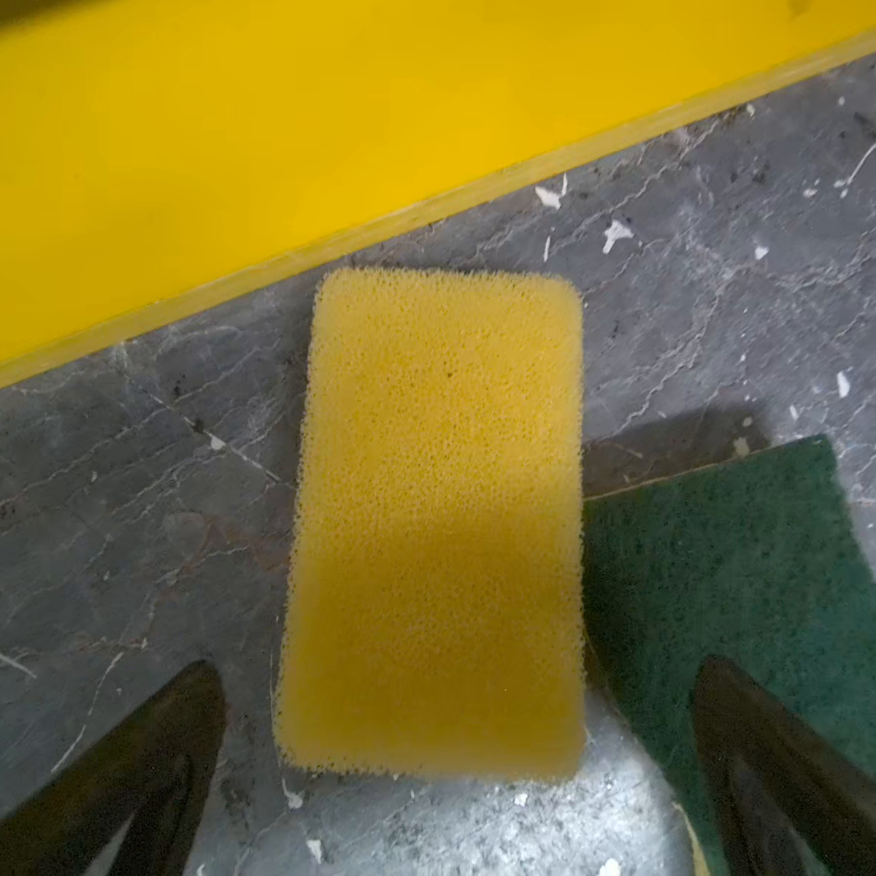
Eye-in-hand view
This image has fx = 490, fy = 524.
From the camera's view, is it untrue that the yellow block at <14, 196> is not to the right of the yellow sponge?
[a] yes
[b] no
b
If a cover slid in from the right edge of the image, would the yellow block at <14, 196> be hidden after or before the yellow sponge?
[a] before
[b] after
b
